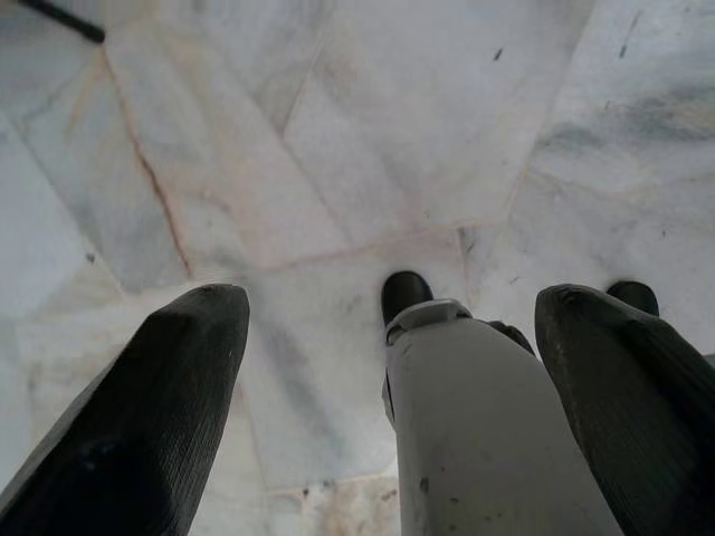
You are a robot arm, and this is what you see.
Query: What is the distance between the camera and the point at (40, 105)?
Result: 67.4 centimeters
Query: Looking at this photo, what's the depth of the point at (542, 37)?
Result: 61.4 centimeters
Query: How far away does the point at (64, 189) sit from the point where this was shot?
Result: 66.8 centimeters
